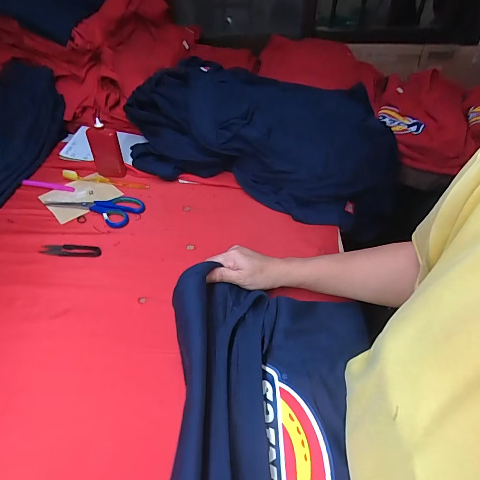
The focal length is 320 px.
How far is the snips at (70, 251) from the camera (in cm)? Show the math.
Edges: (40, 250), (101, 252)
Physical size parallel to the image plane ≈ 10.1 cm
Apparent size = √((101 - 40)² + (252 - 250)²) = 61 px
Distance = focal length · physical size / apparent size = 320 · 10.1 / 61 = 53.0 cm
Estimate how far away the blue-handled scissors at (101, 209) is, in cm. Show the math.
Edges: (47, 206), (140, 200)
Physical size parallel to the image plane ≈ 17.5 cm
Apparent size = √((140 - 47)² + (206 - 200)²) = 93 px
Distance = focal length · physical size / apparent size = 320 · 17.5 / 93 = 60.2 cm
